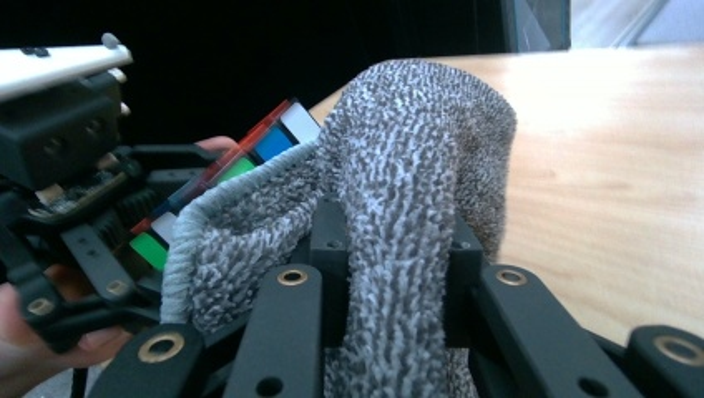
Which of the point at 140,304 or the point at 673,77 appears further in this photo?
the point at 673,77

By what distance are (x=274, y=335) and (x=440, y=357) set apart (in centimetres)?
3.2

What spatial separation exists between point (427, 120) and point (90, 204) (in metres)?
0.145

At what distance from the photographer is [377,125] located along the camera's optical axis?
0.089 metres

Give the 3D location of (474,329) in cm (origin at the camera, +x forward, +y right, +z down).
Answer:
(7.5, 2.6, 2.7)

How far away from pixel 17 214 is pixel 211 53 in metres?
0.987

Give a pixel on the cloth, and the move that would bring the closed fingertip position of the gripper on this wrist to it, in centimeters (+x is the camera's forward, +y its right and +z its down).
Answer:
(397, 199), offset (-3.6, 0.1, -0.6)

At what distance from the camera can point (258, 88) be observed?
3.706 feet

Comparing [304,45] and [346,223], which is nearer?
[346,223]

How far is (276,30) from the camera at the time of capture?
44.99 inches

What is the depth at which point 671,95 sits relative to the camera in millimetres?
320

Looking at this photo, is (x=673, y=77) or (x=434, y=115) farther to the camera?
(x=673, y=77)

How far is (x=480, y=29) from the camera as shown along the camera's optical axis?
4.342ft

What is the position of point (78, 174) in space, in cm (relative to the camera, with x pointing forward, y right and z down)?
(15.6, -11.9, -1.0)

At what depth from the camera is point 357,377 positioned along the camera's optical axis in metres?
0.067

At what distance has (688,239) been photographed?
21.3cm

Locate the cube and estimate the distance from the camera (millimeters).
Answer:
(248, 153), 137 millimeters

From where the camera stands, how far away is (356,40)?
143.1 centimetres

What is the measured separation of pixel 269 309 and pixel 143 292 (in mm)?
80
